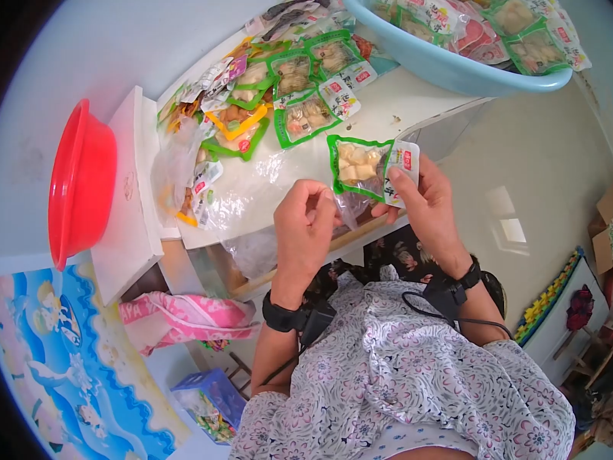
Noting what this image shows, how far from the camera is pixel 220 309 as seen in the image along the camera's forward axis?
0.384m

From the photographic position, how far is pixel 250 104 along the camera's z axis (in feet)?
1.120

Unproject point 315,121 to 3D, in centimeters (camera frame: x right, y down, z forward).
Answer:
(0.9, -16.0, 32.4)

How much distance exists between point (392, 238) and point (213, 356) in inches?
54.90

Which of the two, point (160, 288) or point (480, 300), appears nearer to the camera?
point (480, 300)

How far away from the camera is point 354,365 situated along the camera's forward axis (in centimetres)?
24.2

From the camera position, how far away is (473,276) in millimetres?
244

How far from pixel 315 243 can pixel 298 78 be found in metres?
0.263

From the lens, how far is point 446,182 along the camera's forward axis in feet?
0.751

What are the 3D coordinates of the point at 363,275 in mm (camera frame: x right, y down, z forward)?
(129, 103, 519)

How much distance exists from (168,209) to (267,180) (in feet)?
0.749

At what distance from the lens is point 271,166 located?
33.6 cm

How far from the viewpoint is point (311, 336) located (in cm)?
31.3

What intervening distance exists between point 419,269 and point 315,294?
22.3cm

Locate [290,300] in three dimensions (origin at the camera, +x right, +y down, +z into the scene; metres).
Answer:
(-0.021, 0.086, 0.281)

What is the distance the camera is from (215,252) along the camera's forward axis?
462 millimetres

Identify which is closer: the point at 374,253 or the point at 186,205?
the point at 186,205

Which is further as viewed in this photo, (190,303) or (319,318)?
(190,303)

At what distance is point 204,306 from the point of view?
366mm

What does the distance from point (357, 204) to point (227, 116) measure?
0.899 feet

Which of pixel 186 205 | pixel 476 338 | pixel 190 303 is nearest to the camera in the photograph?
pixel 476 338

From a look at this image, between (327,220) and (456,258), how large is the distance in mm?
163

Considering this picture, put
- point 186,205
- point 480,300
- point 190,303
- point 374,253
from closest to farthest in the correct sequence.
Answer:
point 480,300, point 190,303, point 186,205, point 374,253
